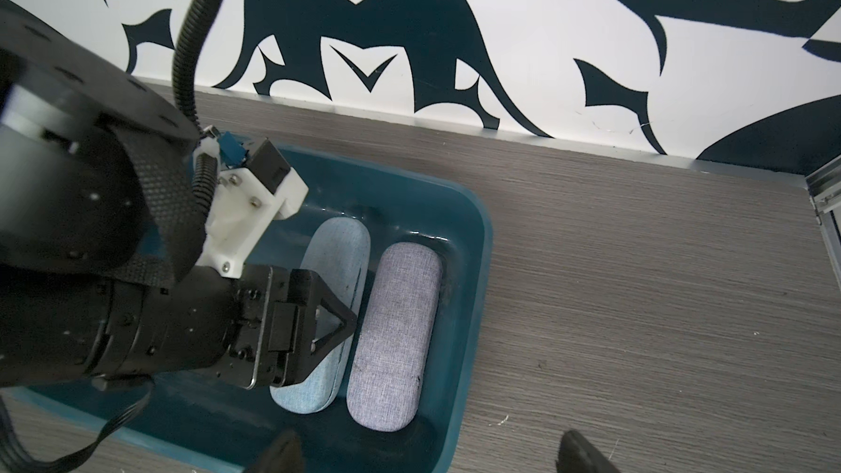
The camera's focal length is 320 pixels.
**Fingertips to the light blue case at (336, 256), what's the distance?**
211 mm.

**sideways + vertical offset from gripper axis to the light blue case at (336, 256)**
89 mm to the left / 30 mm down.

